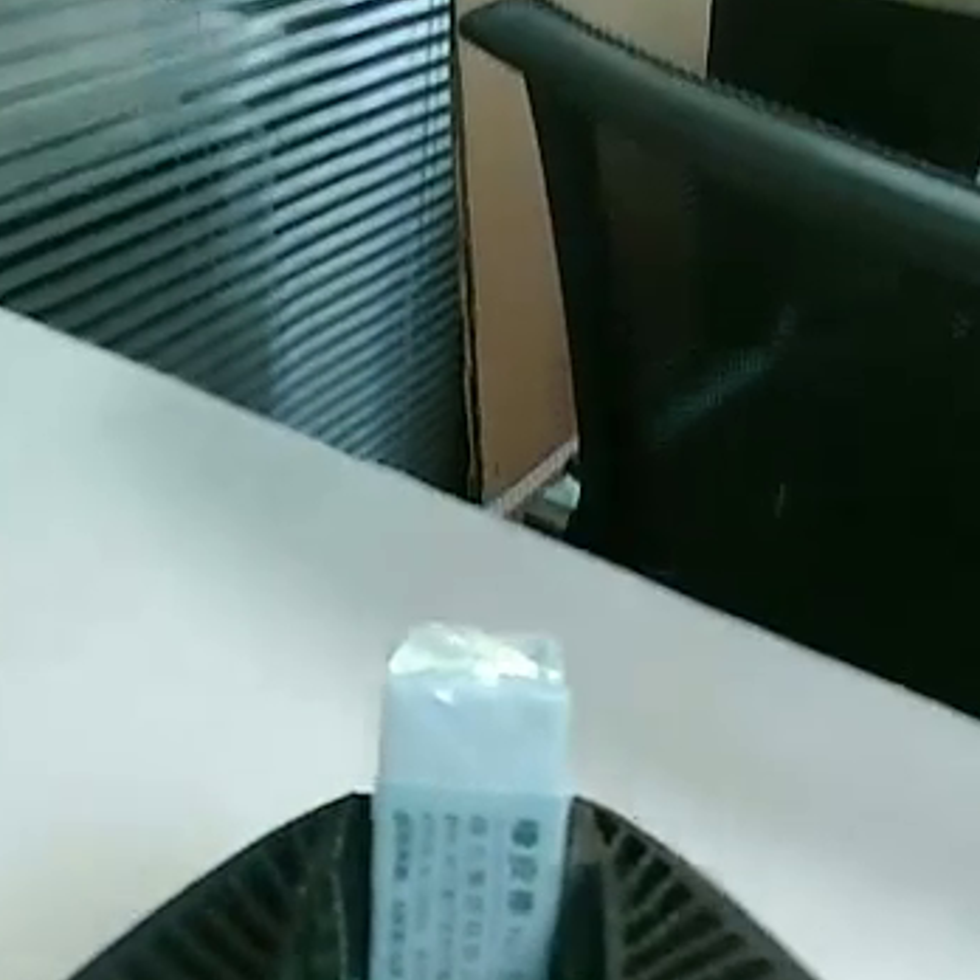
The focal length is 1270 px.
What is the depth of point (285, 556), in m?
0.506
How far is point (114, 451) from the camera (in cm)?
54.8
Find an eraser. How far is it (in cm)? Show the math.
Location: (460, 950)
Endpoints: (371, 938), (551, 944)
Size in the image = √((551 − 371)² + (944 − 938)²) = 180 px
Actual size ≈ 1.8 cm
Depth = focal length × actual size ÷ size in the image = 1270 × 1.8 ÷ 180 = 12.7 cm
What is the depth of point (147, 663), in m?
0.457
